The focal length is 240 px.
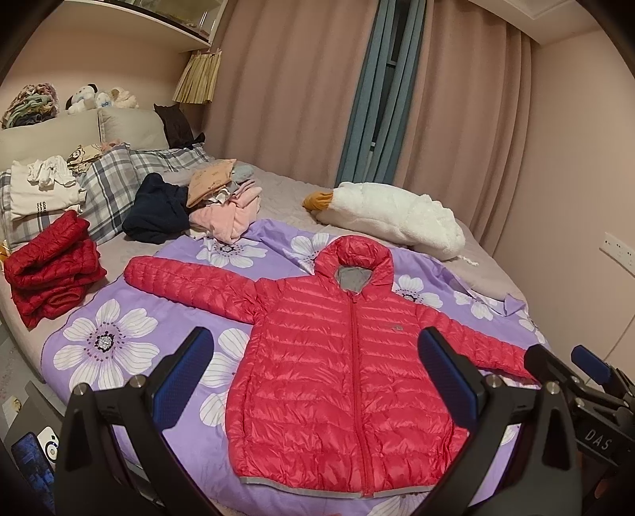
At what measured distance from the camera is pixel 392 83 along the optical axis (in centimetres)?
115.3

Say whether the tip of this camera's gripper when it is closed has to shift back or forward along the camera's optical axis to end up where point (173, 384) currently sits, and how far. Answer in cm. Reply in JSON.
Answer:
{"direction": "back", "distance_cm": 5.8}

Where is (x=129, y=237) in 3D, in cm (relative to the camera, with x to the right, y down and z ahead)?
(-63.3, -7.8, 64.4)

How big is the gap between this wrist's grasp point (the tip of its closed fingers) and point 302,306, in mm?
403

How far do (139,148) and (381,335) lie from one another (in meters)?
1.278

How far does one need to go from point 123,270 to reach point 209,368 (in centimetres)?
40.7

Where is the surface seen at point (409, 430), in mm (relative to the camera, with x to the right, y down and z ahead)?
(132, 242, 267)

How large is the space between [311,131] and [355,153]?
1.033 ft

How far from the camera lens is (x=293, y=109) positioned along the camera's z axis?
1.346m

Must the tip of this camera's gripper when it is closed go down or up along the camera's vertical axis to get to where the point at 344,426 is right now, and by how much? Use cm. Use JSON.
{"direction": "down", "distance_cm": 19.4}

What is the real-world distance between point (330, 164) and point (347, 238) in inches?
35.05

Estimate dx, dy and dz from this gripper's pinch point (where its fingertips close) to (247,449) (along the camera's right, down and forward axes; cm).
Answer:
(-8.3, 19.1, 8.8)

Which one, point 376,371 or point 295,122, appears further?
point 295,122

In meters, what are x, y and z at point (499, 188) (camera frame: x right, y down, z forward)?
(1.305, -0.514, 1.338)

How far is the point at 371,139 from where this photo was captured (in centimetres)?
134.4

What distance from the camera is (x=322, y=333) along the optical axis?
1.513ft

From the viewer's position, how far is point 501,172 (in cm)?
126.9

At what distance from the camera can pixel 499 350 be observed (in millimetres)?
444

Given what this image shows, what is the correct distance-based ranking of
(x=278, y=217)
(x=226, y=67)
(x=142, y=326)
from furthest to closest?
(x=226, y=67), (x=278, y=217), (x=142, y=326)

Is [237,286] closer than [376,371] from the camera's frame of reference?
No

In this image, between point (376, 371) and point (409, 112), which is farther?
point (409, 112)

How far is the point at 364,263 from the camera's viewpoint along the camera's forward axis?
2.437ft

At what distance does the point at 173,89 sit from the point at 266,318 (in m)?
1.703

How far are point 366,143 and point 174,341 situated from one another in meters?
1.426

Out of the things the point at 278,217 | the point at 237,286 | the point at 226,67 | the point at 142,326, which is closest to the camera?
the point at 142,326

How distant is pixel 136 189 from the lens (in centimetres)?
71.7

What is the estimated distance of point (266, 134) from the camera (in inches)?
56.60
